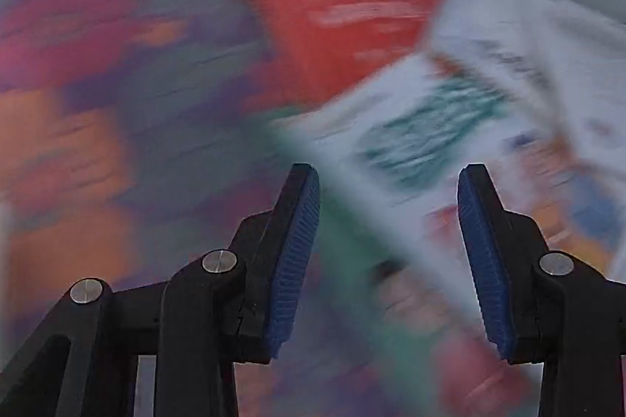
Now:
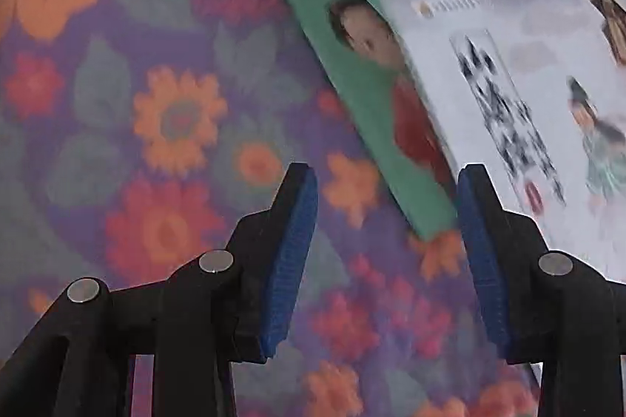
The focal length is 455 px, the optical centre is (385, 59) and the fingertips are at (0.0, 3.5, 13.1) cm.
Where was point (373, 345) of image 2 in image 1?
out of view
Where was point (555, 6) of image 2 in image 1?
[602, 214]
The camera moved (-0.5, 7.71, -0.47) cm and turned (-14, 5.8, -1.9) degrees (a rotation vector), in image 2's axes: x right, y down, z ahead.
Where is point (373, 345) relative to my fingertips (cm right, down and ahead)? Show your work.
Match in image 1: out of view, so can't triangulate
Depth by eye ≈ 15.6 cm
Right of the camera ≈ -0.5 cm
Down from the camera ≈ 11.4 cm
Offset = (right, down, depth) - fingertips = (-0.5, 11.4, 15.6) - (0.0, 3.5, 13.1) = (-0.5, 7.9, 2.5) cm
Would the fingertips close on that exact spot? no
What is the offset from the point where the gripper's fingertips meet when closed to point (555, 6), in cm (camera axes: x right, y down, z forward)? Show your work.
Match in image 1: (602, 214)
Lens distortion: too large to triangulate
Depth by eye ≈ 28.9 cm
Right of the camera ≈ 11.4 cm
Down from the camera ≈ -3.6 cm
Offset = (right, down, depth) - fingertips = (11.4, -3.6, 28.9) - (0.0, 3.5, 13.1) = (11.4, -7.1, 15.8) cm
Would the fingertips close on that exact spot? no
